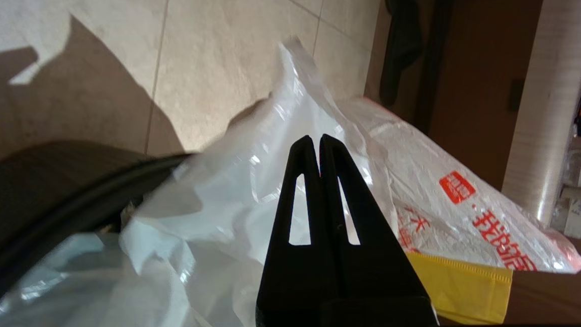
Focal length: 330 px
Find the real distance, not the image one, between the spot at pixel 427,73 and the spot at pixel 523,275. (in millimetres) 592 millimetres.
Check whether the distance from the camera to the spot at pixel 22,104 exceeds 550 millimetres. No.
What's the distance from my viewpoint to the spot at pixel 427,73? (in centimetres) 96.7 centimetres.
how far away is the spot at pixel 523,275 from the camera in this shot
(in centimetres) 81.5 centimetres.
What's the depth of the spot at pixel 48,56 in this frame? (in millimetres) 333 millimetres.
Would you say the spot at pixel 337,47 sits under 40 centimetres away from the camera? No.
